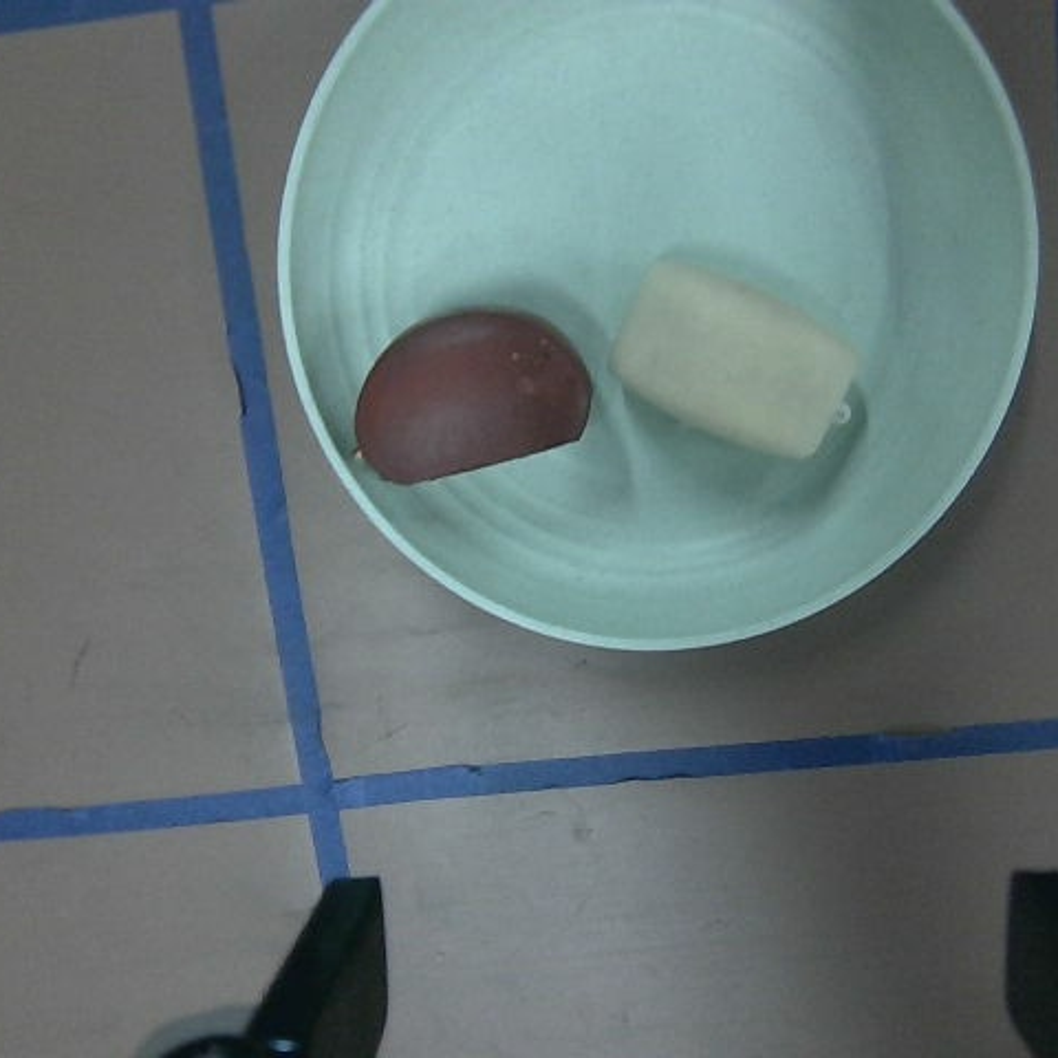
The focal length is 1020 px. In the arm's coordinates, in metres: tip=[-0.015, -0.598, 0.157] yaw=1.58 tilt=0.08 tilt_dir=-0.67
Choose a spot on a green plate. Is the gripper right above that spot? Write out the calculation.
Green plate: at (503, 153)
Spot straight below the gripper: (677, 662)
Error right in the image ≈ -0.049 m
Error up in the image ≈ 0.141 m
Image right, in the arm's axes = (cos(yaw), sin(yaw)) = (cos(1.58), sin(1.58)) = (-0.009, 1.000)
Image up, in the arm's axes = (-sin(yaw), cos(yaw)) = (-1.000, -0.009)
Move = error right × image right + error up × image up = -0.049 × (-0.009, 1.000) + 0.141 × (-1.000, -0.009) = (-0.141, -0.050) m
Goal = tip + move = (-0.015, -0.598) + (-0.141, -0.050) = (-0.156, -0.648) m
Length of the move = √((-0.141)² + (-0.050)²) = 0.150 m
Lined up (within 0.02 m)? 0.150 ≥ 0.02, so no
